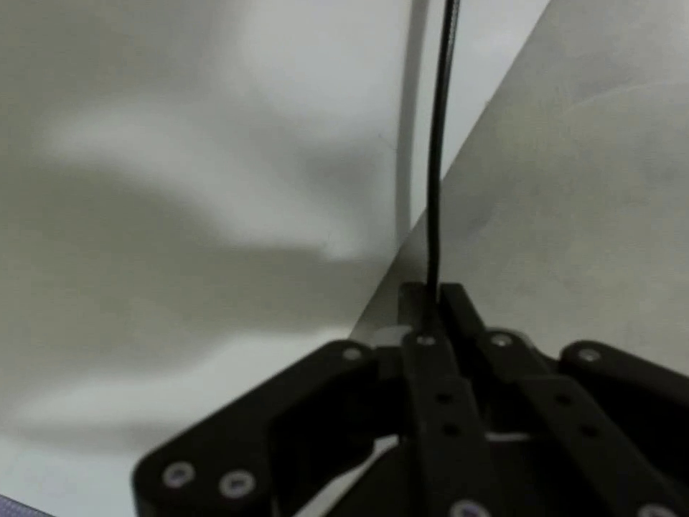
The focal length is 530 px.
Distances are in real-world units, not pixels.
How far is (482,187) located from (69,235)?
139 millimetres

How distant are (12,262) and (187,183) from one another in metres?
0.074

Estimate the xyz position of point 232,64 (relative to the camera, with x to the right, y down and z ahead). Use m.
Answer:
(-0.032, -0.056, 0.151)

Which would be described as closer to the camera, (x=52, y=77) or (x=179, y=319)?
(x=52, y=77)

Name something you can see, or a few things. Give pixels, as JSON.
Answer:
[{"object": "cable", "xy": [438, 129]}]

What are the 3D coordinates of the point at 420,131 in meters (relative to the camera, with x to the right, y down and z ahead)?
(0.022, -0.038, 0.157)

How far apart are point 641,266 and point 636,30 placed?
75 millimetres

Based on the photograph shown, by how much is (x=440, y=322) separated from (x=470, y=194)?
49mm

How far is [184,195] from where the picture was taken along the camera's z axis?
170 mm

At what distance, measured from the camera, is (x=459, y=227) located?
174mm

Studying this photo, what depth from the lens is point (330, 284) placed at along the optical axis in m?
0.183

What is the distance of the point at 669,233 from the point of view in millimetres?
170

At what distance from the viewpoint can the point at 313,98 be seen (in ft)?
0.506

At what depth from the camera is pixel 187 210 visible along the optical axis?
6.80 inches

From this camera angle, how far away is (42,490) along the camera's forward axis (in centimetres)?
24.1

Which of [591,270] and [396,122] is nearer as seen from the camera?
[396,122]

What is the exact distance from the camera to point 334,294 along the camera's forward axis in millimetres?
185

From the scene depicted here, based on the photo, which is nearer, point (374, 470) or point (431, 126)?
point (374, 470)
